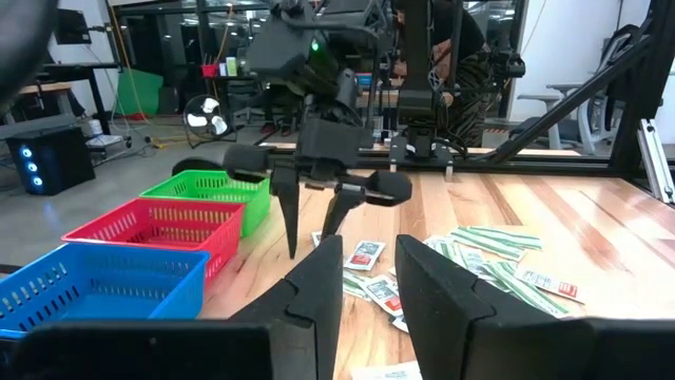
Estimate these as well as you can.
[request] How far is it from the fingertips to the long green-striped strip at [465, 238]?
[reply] 0.360 metres
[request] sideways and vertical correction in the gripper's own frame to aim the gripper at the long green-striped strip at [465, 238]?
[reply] right: 0.149 metres, down: 0.146 metres
